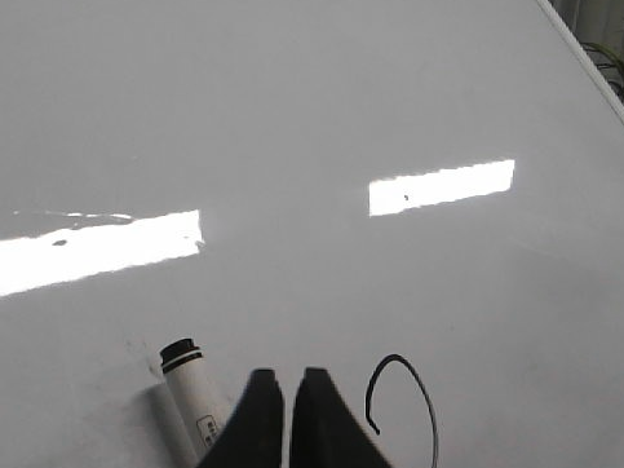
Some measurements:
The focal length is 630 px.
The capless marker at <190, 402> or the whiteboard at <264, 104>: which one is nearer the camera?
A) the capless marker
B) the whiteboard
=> A
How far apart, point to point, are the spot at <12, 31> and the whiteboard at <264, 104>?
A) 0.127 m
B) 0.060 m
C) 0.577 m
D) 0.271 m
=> A
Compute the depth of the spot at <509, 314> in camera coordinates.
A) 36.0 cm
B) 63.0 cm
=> A
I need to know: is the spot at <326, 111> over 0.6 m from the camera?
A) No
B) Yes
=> A
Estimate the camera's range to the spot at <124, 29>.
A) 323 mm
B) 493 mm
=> A
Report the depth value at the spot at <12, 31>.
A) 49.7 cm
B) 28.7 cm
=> B
